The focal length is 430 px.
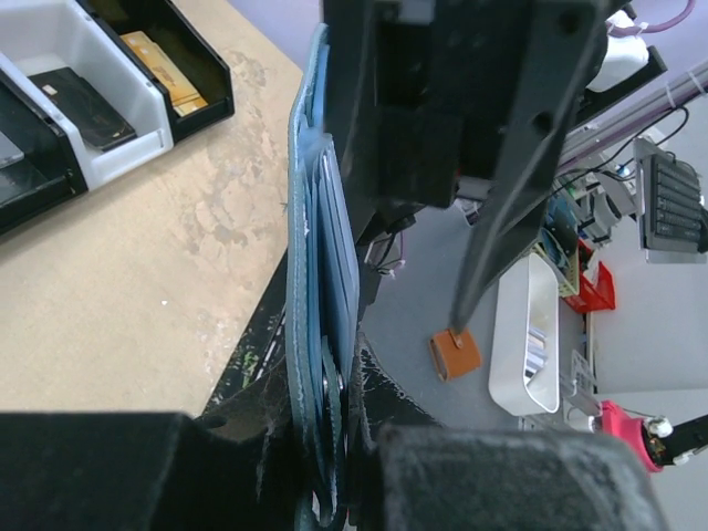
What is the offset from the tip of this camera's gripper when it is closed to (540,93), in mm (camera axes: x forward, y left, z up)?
(4, -72, 87)

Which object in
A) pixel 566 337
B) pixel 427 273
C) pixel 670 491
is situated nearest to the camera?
pixel 427 273

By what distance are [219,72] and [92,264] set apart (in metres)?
0.307

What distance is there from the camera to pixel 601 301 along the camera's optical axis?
306.0cm

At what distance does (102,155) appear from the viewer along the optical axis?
0.456 meters

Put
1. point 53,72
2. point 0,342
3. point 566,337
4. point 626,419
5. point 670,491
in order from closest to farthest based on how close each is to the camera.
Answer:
point 0,342
point 53,72
point 626,419
point 670,491
point 566,337

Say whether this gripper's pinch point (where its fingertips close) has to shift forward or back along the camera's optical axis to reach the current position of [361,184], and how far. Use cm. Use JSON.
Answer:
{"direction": "forward", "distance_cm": 4.6}

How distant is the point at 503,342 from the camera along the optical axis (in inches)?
31.96

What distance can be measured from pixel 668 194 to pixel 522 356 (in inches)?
14.02

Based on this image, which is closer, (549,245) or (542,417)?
(542,417)

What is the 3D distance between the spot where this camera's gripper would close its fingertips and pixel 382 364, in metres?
0.510

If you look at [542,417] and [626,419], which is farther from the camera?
[626,419]

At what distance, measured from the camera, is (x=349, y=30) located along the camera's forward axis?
0.547ft

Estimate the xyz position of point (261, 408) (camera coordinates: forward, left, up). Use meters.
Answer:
(0.082, 0.019, -0.027)

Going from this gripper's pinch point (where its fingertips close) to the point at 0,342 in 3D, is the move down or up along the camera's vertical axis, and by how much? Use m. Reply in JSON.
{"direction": "down", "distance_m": 0.040}

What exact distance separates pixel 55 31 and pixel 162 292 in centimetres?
31.7

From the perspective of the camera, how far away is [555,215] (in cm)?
105.7

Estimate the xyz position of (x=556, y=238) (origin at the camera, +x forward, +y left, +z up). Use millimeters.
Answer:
(1030, -474, 74)

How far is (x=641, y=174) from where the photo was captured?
0.649 m

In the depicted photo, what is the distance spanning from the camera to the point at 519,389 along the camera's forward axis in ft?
2.398

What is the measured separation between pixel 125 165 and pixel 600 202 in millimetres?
1400

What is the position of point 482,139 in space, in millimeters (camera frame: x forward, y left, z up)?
(194, -56, 58)

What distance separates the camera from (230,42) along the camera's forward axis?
27.73 inches

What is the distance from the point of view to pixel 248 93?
2.252 ft

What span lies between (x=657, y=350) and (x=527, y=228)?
122.41 inches

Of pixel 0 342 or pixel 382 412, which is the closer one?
pixel 382 412

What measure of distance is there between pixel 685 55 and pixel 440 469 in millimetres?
866
